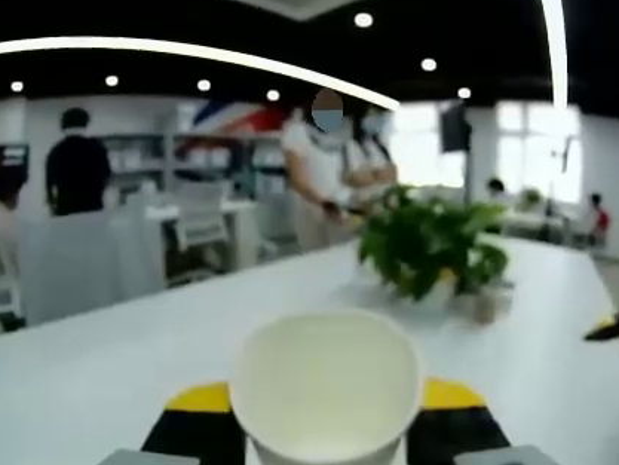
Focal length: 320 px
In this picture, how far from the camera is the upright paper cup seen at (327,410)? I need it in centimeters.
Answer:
12
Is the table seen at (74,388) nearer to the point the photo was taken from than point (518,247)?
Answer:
Yes.
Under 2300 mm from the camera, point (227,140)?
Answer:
No.
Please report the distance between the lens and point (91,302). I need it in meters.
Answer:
0.72
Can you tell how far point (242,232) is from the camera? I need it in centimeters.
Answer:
296
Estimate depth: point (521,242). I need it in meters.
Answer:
1.55
